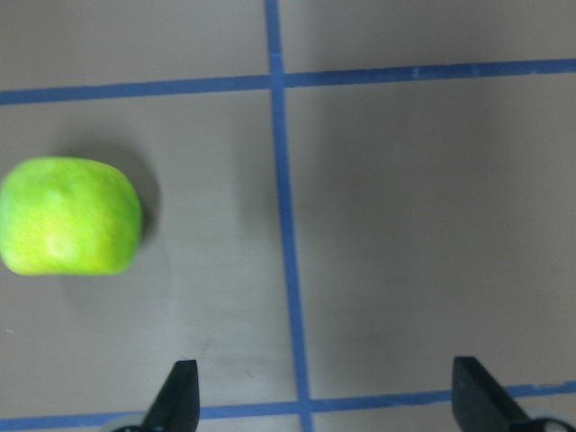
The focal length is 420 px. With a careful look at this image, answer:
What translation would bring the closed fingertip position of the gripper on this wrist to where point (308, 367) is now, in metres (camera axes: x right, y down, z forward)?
(0.001, 0.055, 0.152)

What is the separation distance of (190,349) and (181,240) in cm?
8.1

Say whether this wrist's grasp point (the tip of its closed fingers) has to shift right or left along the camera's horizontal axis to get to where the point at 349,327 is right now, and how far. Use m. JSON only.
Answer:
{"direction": "right", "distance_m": 0.032}

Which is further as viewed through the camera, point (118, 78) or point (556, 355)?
point (556, 355)

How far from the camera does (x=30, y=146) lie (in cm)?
29.3

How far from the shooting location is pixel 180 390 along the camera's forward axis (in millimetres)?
125

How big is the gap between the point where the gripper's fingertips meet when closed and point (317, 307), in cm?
14.9

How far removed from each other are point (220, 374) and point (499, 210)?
240 mm

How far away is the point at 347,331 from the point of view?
1.019ft

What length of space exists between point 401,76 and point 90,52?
218mm

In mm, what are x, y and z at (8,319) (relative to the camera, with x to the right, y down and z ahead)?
(-206, 74, 303)

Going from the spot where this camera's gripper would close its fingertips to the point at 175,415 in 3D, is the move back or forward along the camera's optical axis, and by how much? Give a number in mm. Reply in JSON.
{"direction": "back", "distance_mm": 42}

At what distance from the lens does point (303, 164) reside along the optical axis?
0.299m

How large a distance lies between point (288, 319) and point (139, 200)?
0.454 ft

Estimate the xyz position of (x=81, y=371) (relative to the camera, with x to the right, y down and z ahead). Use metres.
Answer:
(-0.155, 0.114, 0.308)

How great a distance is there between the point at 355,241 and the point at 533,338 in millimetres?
155

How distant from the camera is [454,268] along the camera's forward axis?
30.8 centimetres

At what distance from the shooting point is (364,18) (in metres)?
0.292

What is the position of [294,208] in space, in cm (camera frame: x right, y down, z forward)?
(0.3, -0.7, 30.2)

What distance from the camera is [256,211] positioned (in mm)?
301

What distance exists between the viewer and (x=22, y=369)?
12.08 inches

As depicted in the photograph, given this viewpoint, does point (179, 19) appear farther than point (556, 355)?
No

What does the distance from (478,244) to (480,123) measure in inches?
3.45

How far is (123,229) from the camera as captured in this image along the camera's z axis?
24.9 centimetres
